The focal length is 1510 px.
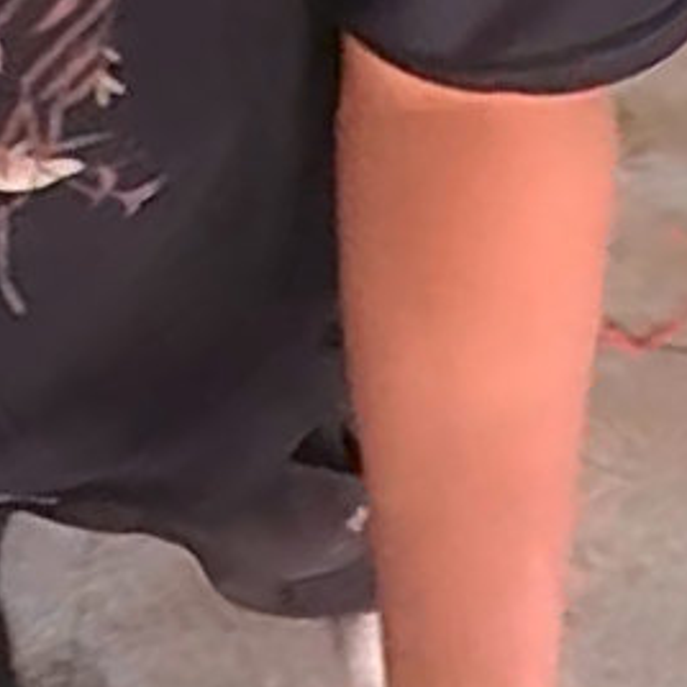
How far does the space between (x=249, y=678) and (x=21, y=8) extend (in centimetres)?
129.6

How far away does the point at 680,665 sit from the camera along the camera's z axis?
59.47 inches

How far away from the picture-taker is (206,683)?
1.51m

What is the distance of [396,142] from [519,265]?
0.176ft

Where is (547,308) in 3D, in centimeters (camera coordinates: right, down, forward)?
(6.1, -1.0, 45.5)

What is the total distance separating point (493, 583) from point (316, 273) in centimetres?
13.9

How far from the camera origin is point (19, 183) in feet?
1.10

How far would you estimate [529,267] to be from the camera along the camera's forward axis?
0.45 m

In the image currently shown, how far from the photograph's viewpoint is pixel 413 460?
0.48m

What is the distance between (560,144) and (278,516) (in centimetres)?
33.3

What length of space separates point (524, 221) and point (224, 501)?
1.010ft

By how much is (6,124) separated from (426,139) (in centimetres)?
17.2

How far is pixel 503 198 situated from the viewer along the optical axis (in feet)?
1.47

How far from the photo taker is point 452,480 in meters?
0.47

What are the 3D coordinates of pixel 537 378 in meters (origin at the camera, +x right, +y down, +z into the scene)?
(0.059, 0.011, 0.460)

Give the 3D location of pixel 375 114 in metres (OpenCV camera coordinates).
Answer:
(0.010, -0.070, 0.470)

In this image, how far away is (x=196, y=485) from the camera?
0.69 metres

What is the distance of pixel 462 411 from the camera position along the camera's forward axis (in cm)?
46.5
